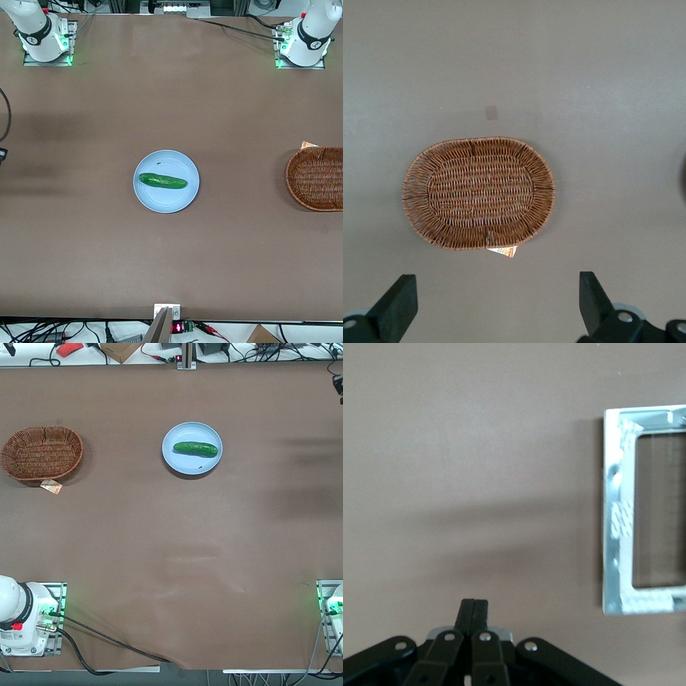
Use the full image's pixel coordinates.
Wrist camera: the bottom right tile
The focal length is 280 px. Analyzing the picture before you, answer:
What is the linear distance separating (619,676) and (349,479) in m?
0.538

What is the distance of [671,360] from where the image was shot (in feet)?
1.337

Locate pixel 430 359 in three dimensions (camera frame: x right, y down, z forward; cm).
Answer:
(-11.4, -21.3, 37.1)

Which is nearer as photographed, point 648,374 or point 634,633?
point 648,374

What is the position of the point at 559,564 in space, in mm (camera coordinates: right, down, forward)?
(70, 78, 437)

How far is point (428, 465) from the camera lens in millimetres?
391

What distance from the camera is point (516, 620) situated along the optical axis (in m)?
0.443

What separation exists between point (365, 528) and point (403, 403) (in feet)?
0.621

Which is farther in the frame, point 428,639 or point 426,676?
point 428,639

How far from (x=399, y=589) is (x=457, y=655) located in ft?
1.168

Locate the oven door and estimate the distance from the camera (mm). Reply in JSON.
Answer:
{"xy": [616, 516], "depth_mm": 396}

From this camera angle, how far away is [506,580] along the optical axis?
430mm

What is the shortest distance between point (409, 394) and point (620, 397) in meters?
0.299

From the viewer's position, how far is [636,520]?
1.442 ft

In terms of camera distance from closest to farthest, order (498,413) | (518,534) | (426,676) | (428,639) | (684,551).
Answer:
(426,676)
(428,639)
(498,413)
(518,534)
(684,551)

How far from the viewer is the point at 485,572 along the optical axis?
1.394ft

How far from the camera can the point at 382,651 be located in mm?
94

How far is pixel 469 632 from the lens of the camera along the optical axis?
0.114 meters
